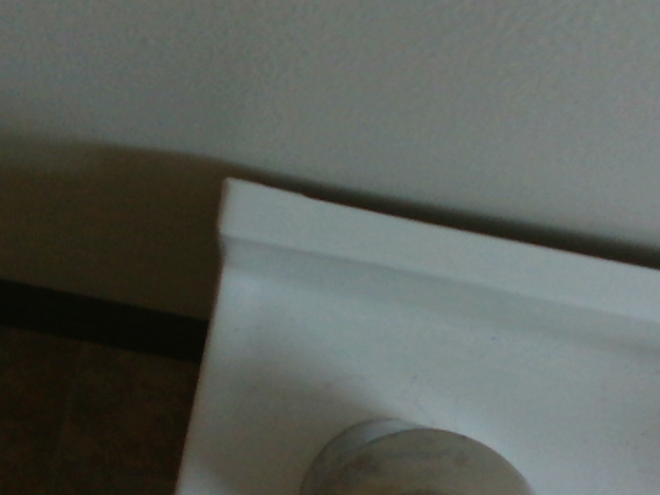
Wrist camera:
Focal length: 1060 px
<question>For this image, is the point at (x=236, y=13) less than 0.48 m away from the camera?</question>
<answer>yes</answer>
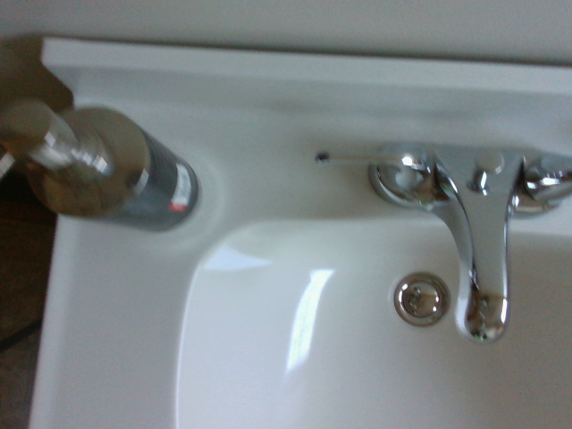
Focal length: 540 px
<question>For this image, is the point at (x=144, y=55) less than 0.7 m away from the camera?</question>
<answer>yes</answer>
